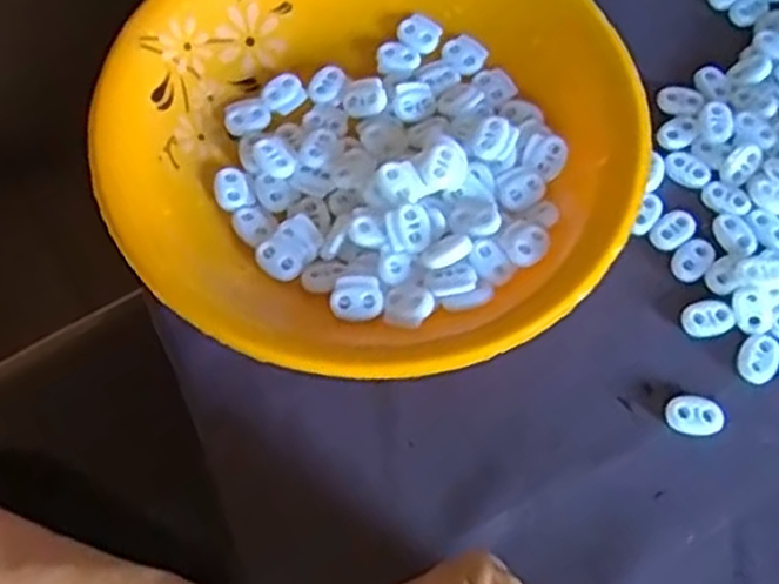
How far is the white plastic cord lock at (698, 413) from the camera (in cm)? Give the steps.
Endpoints: (664, 416), (725, 416)
Real size ≈ 2.5 cm
Apparent size = 725 - 664 = 61 px
Focal length ≈ 880 px
Distance from the camera = focal length * real size / apparent size = 880 * 2.5 / 61 = 36.1 cm
